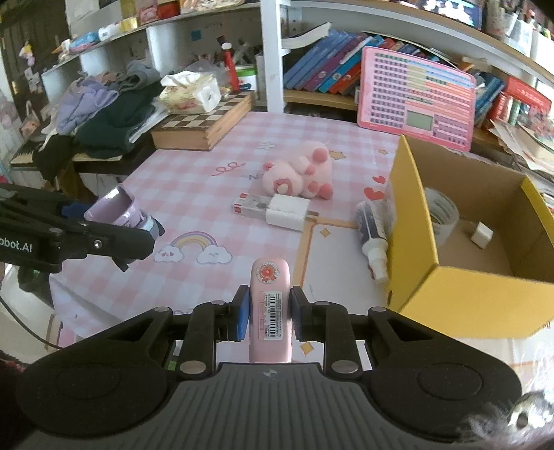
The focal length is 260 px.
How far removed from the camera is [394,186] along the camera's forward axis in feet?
1.004

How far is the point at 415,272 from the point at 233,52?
757mm

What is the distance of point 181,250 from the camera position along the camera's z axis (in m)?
0.326

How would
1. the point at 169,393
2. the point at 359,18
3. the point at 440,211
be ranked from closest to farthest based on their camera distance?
the point at 169,393, the point at 440,211, the point at 359,18

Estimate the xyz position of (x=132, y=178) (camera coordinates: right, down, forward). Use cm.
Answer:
(-26.8, -10.2, 45.4)

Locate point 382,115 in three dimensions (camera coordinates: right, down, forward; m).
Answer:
(0.274, -0.276, 0.535)

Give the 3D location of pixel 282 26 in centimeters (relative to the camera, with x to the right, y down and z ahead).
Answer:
(4.0, -59.0, 57.6)

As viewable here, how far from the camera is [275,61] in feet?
1.745

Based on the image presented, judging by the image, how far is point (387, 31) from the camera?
21.49 inches

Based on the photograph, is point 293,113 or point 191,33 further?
point 191,33

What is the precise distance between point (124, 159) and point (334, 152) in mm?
450

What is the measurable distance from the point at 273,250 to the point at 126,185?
0.325 metres

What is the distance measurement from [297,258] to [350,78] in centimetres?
54.4

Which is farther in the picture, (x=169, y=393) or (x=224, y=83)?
(x=224, y=83)

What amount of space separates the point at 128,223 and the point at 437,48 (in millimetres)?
893

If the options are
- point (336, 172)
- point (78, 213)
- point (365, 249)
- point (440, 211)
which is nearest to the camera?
point (78, 213)

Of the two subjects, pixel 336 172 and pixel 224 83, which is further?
pixel 224 83

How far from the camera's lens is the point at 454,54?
49.5 centimetres

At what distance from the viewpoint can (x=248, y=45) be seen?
61.6 centimetres

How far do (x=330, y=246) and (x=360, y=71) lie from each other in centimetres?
52.0

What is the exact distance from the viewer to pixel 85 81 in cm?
49.9

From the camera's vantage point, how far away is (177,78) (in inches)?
19.64

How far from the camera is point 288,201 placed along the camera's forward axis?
34.1 cm
